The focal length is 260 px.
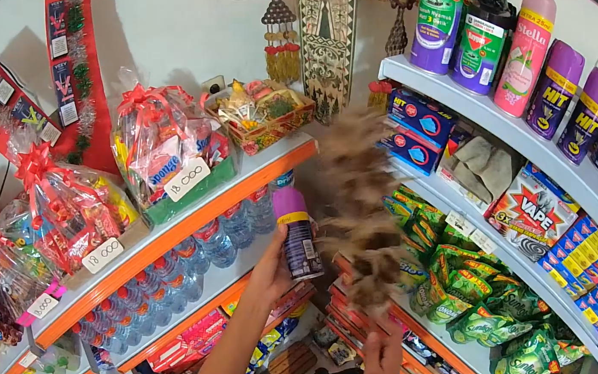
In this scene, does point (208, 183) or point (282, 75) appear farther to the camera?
point (282, 75)

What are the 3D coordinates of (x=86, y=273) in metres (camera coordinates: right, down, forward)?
(-0.423, 0.155, 0.372)

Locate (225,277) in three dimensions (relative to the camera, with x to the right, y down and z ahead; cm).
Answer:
(-23.9, 28.5, 78.7)

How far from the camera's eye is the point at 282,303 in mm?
1192

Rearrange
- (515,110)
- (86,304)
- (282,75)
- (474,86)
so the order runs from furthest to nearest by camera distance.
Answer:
1. (282,75)
2. (86,304)
3. (474,86)
4. (515,110)

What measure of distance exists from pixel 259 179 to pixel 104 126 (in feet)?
1.311

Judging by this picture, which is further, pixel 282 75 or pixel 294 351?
pixel 294 351

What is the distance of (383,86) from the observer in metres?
0.458

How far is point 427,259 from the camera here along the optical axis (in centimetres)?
59.4

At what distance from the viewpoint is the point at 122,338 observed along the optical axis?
0.575 metres

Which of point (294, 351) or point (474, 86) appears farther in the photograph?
point (294, 351)

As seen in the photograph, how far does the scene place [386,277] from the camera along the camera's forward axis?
0.938 feet

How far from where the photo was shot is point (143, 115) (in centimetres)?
38.3

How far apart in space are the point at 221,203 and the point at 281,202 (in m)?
0.192

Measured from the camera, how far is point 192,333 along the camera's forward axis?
0.828 m

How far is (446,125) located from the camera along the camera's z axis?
0.407 metres

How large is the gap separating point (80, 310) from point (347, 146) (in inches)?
23.87

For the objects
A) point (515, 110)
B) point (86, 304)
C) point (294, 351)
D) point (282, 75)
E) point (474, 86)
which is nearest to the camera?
point (515, 110)

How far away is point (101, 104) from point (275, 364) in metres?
1.643

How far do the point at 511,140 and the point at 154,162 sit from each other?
0.577 metres

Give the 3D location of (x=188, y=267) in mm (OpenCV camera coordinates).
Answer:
(-348, 243, 743)

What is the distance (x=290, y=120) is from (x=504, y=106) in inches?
16.97

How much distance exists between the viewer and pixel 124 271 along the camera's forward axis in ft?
1.432
